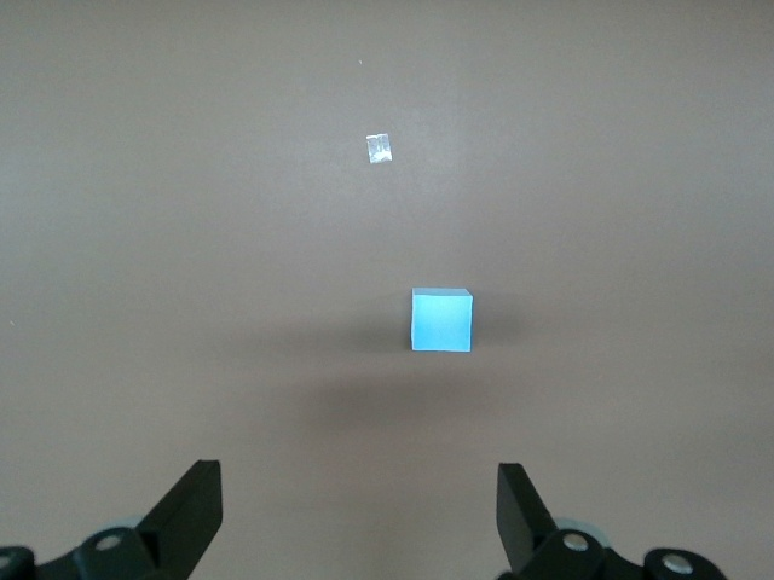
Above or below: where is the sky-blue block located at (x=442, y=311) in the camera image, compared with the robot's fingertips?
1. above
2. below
1
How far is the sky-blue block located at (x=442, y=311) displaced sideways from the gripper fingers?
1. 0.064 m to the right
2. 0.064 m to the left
1
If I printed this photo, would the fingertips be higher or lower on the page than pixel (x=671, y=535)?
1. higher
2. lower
1
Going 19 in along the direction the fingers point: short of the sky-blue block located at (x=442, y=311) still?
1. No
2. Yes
1
